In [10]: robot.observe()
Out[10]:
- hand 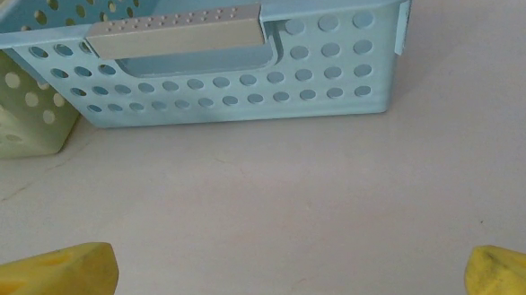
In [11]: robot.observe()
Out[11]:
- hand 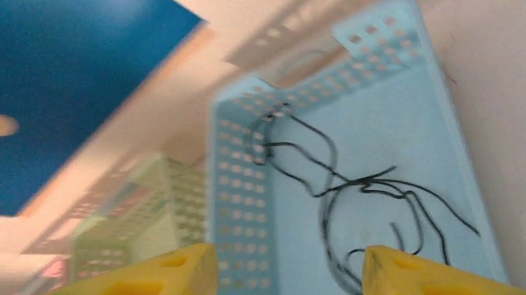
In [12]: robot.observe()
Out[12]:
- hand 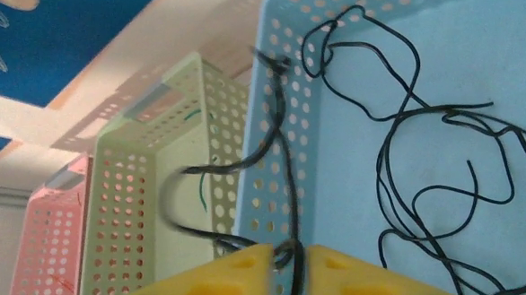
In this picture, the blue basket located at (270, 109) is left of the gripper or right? Left.
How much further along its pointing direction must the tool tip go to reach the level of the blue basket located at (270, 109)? 0.189 m.
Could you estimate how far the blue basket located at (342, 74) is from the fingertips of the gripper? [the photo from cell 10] 0.102 m.
